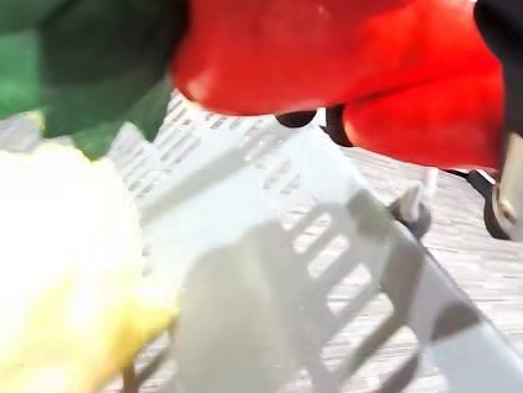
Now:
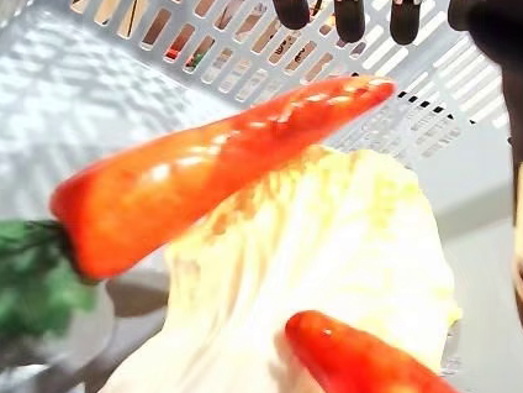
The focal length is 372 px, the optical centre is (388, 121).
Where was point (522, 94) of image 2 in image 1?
on the gripper
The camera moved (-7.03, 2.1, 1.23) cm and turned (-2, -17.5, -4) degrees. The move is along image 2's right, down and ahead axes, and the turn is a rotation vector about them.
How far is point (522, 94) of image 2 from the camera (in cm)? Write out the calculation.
Same point in image 1: it moves with the camera, so can't triangulate
Estimated depth ≈ 6.6 cm
